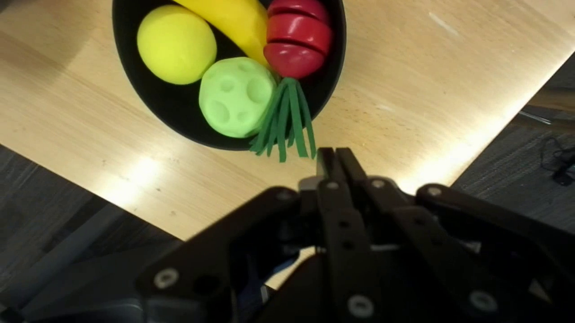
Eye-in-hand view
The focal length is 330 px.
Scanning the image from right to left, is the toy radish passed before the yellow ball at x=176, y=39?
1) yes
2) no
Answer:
1
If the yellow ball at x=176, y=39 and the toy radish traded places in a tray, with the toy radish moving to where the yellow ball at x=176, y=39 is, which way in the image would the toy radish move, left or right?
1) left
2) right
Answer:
1
